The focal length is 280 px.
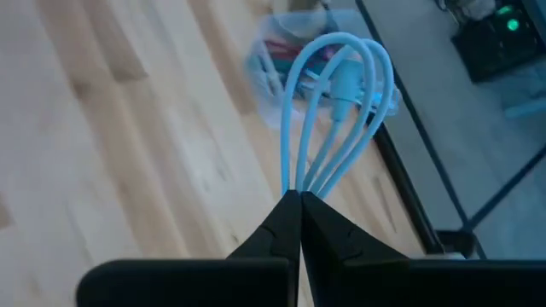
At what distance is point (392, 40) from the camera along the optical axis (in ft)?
5.923

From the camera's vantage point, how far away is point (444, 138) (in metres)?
1.811

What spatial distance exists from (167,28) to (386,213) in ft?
1.386

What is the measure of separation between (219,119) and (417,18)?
2.167 m

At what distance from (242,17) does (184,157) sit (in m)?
0.231

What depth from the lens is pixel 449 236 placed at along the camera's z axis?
0.480 metres

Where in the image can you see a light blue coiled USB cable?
(337, 95)

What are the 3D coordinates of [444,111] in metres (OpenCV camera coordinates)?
(1.162, -0.299, 1.867)

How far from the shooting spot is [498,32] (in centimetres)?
194.6

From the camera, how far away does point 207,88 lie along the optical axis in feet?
1.205

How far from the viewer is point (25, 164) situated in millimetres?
272

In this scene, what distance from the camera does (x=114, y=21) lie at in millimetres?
337

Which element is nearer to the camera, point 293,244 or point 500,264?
point 500,264

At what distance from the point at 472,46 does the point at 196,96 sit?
2.475m

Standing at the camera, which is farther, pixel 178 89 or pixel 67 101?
pixel 178 89

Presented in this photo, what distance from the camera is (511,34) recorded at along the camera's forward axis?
74.83 inches

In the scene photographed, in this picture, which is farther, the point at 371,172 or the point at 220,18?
the point at 371,172

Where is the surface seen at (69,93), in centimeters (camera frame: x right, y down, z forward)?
(-22.3, -6.8, 30.1)
